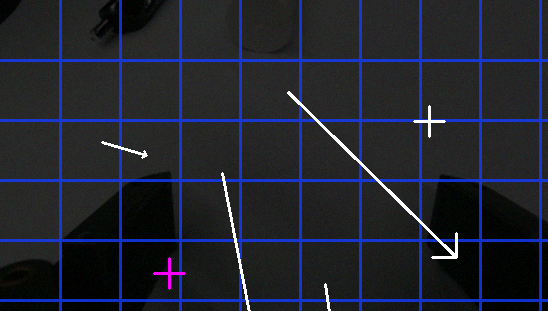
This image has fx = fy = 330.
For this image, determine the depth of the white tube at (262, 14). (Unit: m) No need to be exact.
0.13 meters
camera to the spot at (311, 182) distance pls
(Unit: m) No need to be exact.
0.10 meters
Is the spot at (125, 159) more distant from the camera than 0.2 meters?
no
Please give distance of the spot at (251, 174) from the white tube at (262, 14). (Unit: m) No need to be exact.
0.06 meters
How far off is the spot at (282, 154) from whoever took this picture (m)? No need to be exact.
0.10 meters
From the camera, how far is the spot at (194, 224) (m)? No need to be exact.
0.09 meters
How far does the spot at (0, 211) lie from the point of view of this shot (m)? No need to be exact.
0.09 meters
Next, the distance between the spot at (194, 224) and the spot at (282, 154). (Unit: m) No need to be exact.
0.03 meters
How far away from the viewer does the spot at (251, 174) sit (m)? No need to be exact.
0.10 meters
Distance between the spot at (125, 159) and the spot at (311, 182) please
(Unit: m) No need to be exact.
0.06 meters
